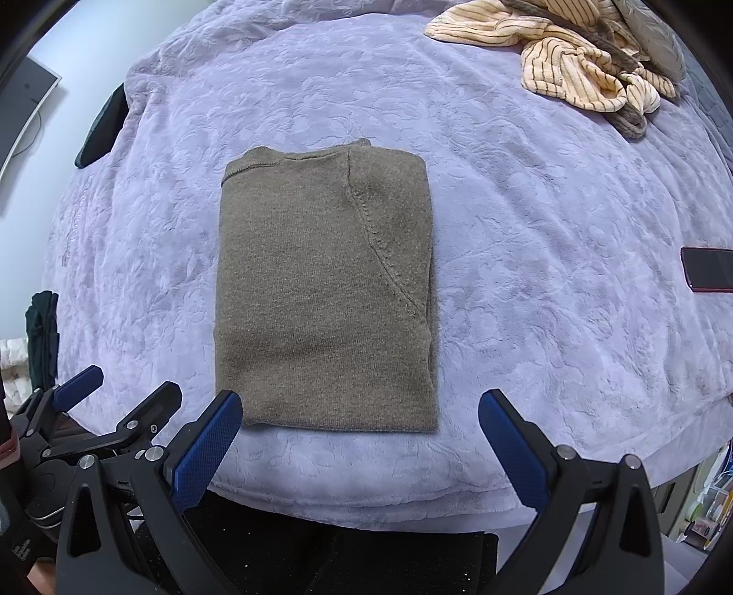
Is the surface at [334, 112] or the surface at [402, 385] the nearer one?
Answer:
The surface at [334, 112] and the surface at [402, 385] differ in depth, and the closer of them is the surface at [402, 385].
please estimate depth for the surface at [367, 327]
Answer:
The range from the camera to the surface at [367, 327] is 218 mm.
i need the depth for the surface at [230, 352]
Answer:
Relative to the camera, the surface at [230, 352] sits at a depth of 225 mm.
What's the camera depth reading for the surface at [445, 339]?
Answer:
The camera sees the surface at [445, 339] at a depth of 242 mm.
